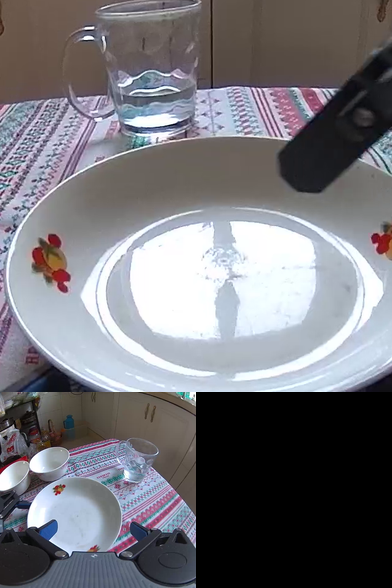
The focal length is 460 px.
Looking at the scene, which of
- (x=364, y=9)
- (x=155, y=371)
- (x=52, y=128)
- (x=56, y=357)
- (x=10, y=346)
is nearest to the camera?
(x=56, y=357)

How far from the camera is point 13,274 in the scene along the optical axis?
160 mm

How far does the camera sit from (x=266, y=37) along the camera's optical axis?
87.7 centimetres

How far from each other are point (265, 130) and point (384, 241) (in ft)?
0.552

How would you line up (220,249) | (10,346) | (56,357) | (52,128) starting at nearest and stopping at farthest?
(56,357)
(10,346)
(220,249)
(52,128)

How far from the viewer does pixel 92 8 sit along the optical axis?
83.7 cm

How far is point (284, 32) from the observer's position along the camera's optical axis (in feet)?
2.858

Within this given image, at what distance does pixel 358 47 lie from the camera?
88.3 centimetres

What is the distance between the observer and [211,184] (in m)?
0.240

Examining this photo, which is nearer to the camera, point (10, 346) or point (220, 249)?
point (10, 346)

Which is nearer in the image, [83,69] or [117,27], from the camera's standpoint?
[117,27]

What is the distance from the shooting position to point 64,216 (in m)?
0.210

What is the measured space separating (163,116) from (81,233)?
0.153 metres

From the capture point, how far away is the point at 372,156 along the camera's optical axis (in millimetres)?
304

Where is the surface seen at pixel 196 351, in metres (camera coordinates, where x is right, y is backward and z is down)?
(0.000, -0.160, 0.056)

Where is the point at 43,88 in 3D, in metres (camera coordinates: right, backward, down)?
(-0.320, -0.916, -0.231)

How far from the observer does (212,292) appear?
0.187m

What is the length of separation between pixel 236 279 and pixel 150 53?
0.615 feet

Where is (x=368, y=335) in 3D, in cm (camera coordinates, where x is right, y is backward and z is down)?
(6.3, -15.3, 5.0)

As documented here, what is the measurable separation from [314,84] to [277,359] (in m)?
0.856

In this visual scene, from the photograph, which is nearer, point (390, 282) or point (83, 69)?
point (390, 282)

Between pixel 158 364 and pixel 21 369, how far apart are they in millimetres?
57

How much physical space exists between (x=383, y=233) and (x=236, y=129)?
17.9 cm
